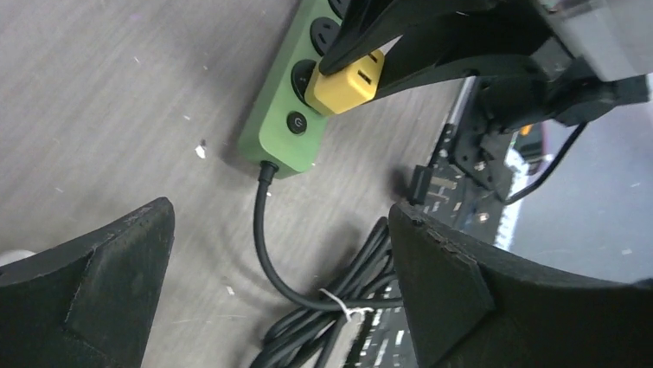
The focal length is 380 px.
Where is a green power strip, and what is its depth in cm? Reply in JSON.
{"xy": [277, 142], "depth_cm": 24.4}
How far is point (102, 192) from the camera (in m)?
0.251
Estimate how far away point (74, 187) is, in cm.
24.4
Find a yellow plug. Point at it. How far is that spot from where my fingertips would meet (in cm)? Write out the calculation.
Where the fingertips would meet: at (279, 207), depth: about 14.9 cm
Yellow plug: at (338, 91), depth: about 23.3 cm
Forward = object depth - fingertip depth = 23.3 - 14.9 = 8.4 cm
Right of the fingertips: about 3.5 cm
Down from the fingertips: about -6.2 cm
Distance = sqrt(forward^2 + right^2 + down^2) = sqrt(8.4^2 + 3.5^2 + (-6.2)^2) = 11.0 cm
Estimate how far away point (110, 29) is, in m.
0.271
